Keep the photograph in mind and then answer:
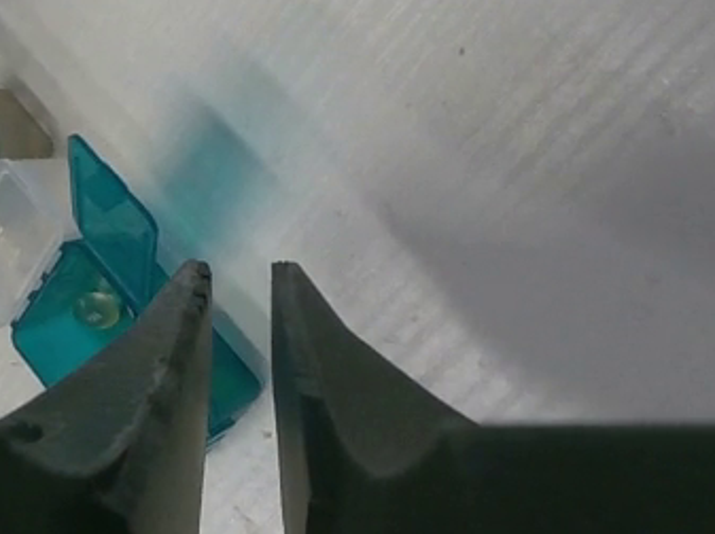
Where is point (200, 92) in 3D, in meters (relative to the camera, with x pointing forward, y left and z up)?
(0.195, 0.038, 0.042)

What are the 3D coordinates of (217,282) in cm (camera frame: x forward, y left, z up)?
(20.3, 3.5, -0.4)

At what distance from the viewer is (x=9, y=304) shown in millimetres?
205

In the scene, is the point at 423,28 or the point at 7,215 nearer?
the point at 423,28

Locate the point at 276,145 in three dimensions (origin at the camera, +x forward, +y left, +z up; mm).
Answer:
(189, 19, 28)

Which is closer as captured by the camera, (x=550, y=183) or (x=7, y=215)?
(x=550, y=183)

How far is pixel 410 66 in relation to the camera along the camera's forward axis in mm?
172

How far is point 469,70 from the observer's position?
16.8 cm

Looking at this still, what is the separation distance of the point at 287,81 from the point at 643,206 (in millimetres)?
79

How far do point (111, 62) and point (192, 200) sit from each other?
43mm

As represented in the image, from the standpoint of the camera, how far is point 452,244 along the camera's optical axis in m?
0.18

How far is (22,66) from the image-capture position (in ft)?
0.72

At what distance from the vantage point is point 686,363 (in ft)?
0.53

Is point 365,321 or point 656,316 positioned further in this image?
point 365,321

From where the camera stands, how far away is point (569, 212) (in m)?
0.17

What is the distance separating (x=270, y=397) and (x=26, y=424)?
130 millimetres

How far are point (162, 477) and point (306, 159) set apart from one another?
0.12 metres

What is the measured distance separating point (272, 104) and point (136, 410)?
11.8 cm

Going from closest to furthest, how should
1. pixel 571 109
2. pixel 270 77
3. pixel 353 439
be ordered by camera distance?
pixel 353 439 < pixel 571 109 < pixel 270 77

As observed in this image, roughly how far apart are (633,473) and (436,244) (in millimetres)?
143

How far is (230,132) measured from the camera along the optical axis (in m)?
0.19

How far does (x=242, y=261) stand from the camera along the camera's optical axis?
199 mm

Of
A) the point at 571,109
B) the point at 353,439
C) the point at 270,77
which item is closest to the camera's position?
the point at 353,439
